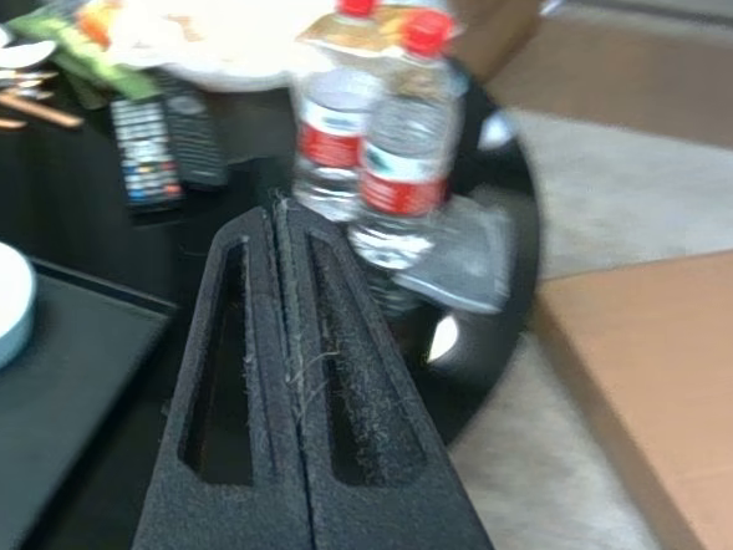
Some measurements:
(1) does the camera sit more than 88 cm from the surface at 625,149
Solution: yes
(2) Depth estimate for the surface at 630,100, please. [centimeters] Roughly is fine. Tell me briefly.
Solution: The estimated depth of the surface at 630,100 from the camera is 179 cm.
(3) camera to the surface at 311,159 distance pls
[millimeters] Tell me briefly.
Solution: The distance between the lens and the surface at 311,159 is 692 mm.
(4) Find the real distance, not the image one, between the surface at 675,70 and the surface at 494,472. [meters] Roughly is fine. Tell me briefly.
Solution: Measured in 3D, the distance from the surface at 675,70 to the surface at 494,472 is 1.18 m.
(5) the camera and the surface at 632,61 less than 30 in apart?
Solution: no
